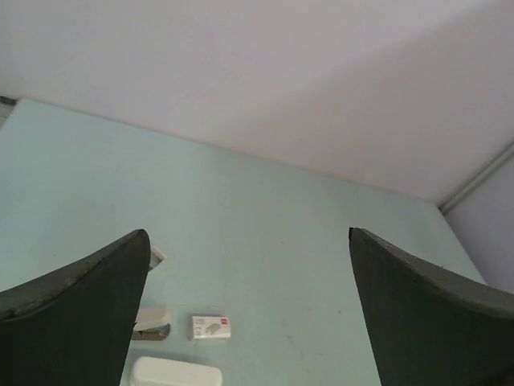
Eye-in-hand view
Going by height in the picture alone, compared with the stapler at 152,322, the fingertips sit higher.
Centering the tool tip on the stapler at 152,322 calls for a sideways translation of 12.0 centimetres left.
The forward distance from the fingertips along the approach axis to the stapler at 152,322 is 6.6 centimetres.
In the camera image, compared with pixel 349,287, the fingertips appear higher.
